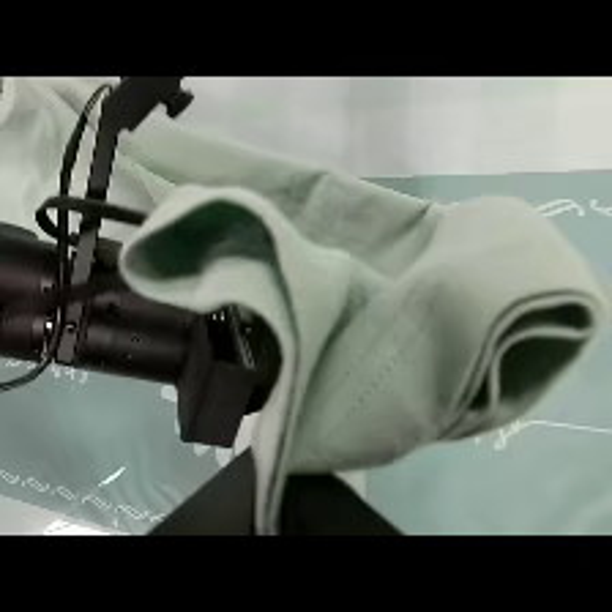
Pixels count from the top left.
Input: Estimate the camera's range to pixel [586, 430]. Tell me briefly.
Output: Pixel [586, 430] lies at roughly 0.349 m from the camera.
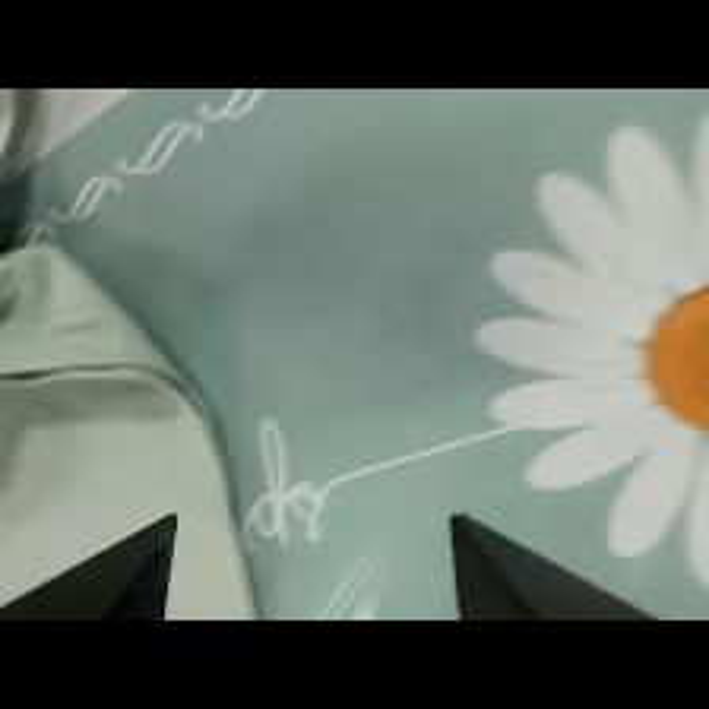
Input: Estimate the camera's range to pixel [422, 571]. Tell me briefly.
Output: Pixel [422, 571] lies at roughly 0.254 m from the camera.
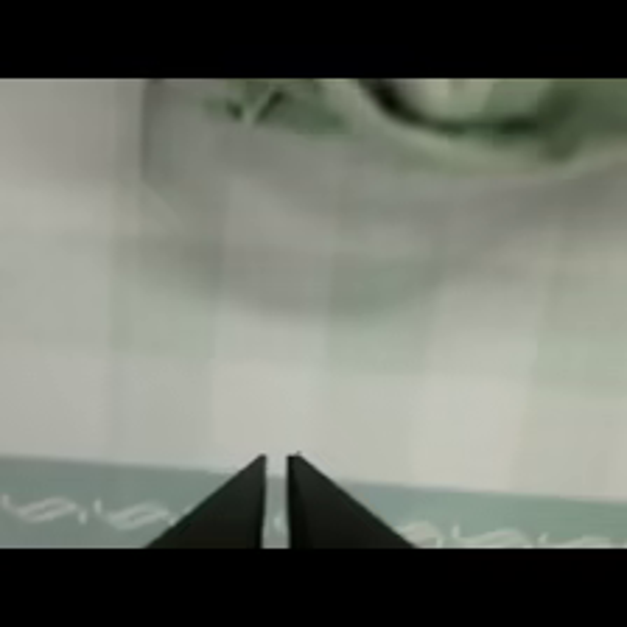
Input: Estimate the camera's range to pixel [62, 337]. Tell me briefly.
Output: Pixel [62, 337] lies at roughly 0.257 m from the camera.
